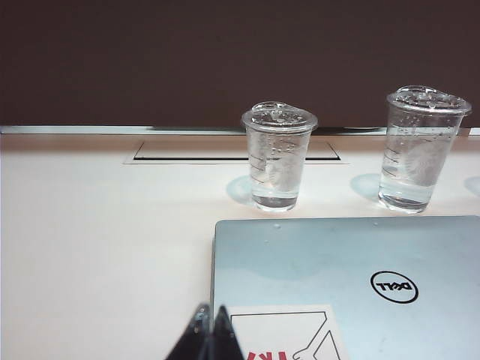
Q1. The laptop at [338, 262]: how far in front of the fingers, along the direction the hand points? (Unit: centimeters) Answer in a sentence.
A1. The forward distance from the fingertips along the approach axis to the laptop at [338, 262] is 19.5 centimetres.

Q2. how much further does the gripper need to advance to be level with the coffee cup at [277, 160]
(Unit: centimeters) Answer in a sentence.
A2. The approach-axis offset between the TCP and the coffee cup at [277, 160] is 31.7 centimetres.

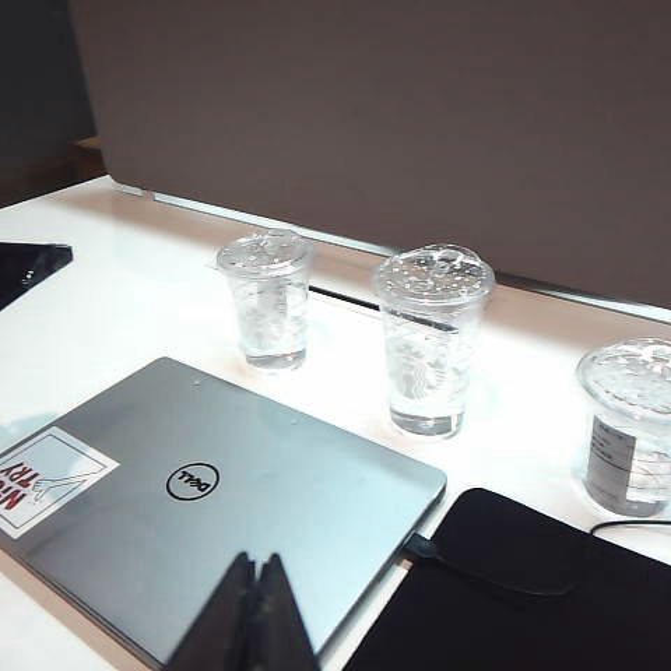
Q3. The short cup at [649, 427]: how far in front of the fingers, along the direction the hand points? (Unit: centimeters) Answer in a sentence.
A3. The forward distance from the fingertips along the approach axis to the short cup at [649, 427] is 26.2 centimetres.

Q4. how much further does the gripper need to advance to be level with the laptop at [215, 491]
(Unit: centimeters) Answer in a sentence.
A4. The approach-axis offset between the TCP and the laptop at [215, 491] is 28.3 centimetres.

